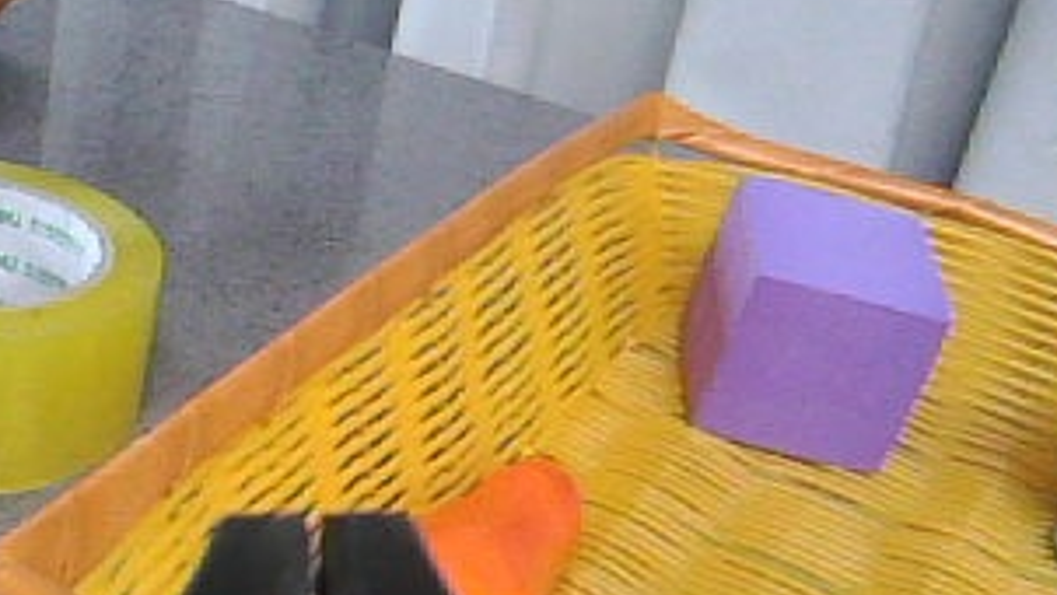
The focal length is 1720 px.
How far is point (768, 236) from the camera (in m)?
0.513
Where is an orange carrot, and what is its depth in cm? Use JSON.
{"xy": [502, 540], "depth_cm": 39.8}
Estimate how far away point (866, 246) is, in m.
0.519
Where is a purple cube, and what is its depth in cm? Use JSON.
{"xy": [820, 313], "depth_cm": 49.4}
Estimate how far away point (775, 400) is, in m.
0.512
